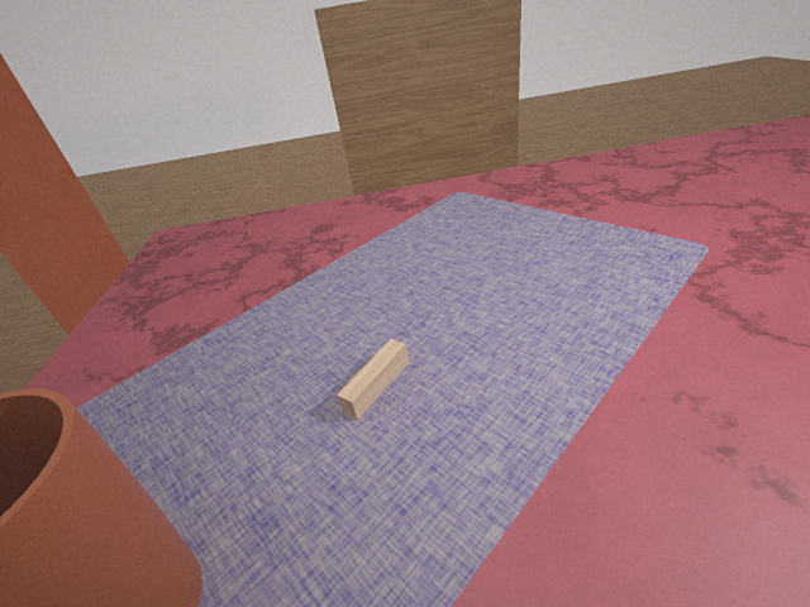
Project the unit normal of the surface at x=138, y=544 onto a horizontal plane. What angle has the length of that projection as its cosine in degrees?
3

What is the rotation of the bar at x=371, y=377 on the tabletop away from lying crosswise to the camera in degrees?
55

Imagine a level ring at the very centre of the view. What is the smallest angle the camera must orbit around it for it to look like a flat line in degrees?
36

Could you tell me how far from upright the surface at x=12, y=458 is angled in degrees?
2

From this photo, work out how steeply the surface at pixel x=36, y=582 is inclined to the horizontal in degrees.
88

